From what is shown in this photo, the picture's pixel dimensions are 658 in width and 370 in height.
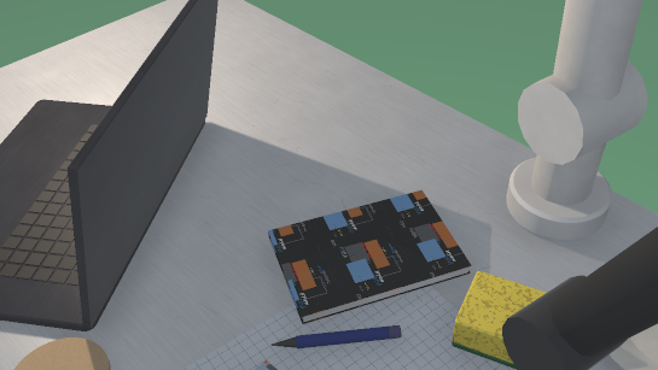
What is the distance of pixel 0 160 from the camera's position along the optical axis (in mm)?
878

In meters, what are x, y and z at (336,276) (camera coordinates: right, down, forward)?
(0.008, 0.096, 0.707)

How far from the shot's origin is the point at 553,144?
0.685 m

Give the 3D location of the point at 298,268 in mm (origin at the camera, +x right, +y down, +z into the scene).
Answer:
(-32, 88, 718)

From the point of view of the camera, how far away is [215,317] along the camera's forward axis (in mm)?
694

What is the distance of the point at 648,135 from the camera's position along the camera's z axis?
218.0 cm

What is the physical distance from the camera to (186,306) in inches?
27.80

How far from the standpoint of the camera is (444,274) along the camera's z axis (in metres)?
0.704

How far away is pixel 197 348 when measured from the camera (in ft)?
2.186

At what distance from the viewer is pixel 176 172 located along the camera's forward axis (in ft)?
2.814

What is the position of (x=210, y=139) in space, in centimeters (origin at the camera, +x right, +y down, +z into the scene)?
(-15.6, -6.0, 91.5)

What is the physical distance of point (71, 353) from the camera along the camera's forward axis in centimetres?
66.4
